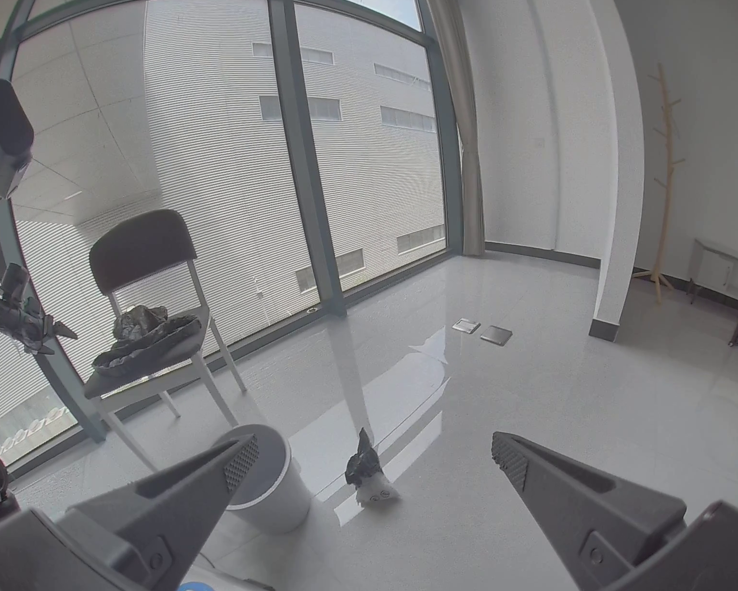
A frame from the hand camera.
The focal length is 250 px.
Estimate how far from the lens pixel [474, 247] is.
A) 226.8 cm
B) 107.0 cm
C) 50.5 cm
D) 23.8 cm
A)
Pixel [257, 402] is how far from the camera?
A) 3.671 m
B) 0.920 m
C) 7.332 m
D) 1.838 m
B)
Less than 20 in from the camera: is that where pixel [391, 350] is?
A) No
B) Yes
A)
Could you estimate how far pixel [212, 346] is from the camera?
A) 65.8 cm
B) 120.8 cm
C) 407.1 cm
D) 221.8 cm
B)
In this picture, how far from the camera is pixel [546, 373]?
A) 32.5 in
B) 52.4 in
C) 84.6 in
A)
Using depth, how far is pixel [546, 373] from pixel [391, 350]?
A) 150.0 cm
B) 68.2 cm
B)
